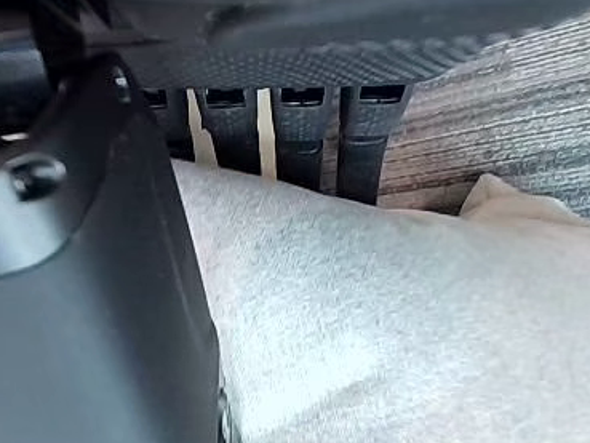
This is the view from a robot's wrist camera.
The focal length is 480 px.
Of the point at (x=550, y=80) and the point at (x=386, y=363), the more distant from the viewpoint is the point at (x=550, y=80).
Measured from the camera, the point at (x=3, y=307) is 5 centimeters away.
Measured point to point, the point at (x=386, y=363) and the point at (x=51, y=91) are 9 centimeters apart.
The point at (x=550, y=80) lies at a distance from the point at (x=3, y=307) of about 57 centimeters.
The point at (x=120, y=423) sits 6 centimeters from the camera.
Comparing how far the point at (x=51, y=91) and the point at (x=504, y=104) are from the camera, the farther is the point at (x=504, y=104).
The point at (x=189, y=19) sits 6 centimeters from the camera.
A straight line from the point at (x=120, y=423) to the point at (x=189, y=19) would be 5 centimeters long.
